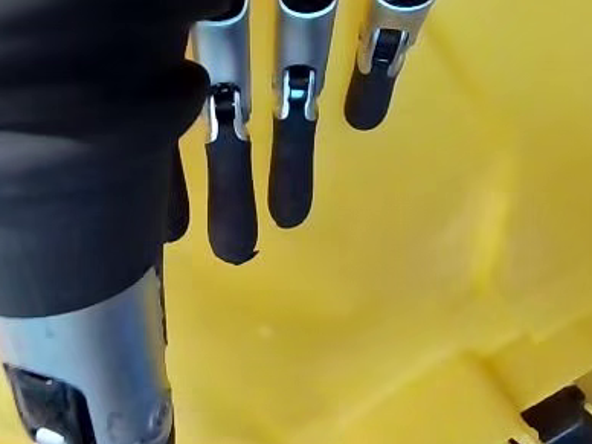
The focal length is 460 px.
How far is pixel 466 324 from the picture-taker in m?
0.241

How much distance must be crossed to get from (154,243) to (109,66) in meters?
0.028

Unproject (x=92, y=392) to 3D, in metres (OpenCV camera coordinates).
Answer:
(-0.030, 0.025, 0.066)

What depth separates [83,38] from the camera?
43mm

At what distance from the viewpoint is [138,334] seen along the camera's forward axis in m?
0.068

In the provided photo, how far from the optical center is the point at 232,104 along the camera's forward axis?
0.403 feet

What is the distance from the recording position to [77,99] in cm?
4.6

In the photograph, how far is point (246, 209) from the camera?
0.477ft

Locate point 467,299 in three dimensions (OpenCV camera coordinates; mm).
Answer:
(79, 35, 232)

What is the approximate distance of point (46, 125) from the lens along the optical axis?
4.6cm

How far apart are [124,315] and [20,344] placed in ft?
0.047

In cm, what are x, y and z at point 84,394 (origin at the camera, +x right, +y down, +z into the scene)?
(-3.1, 2.5, 6.6)

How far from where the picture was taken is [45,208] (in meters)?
0.050

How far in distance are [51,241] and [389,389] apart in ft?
0.753

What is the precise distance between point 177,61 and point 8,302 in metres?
0.038

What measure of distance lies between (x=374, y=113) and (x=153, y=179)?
0.334 ft

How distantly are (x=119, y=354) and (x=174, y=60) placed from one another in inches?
1.67

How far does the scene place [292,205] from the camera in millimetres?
146
